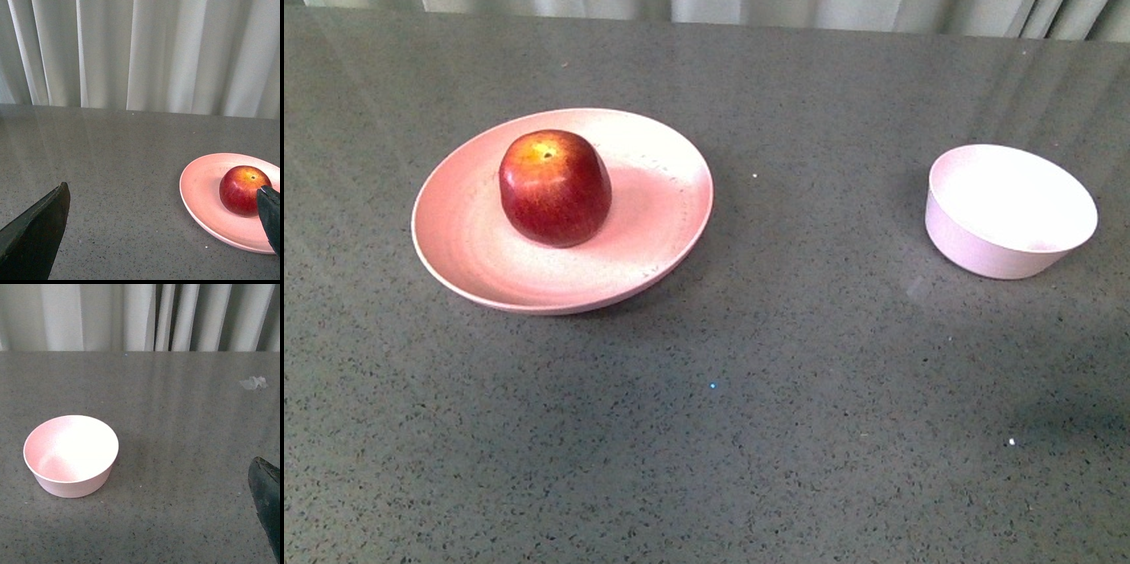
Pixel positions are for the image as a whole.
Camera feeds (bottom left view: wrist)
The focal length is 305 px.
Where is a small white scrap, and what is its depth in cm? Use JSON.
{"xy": [254, 383], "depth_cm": 59.6}
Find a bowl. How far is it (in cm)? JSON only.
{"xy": [71, 455], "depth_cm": 43.2}
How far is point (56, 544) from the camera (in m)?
0.322
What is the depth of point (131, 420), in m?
0.500
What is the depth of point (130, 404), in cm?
53.8
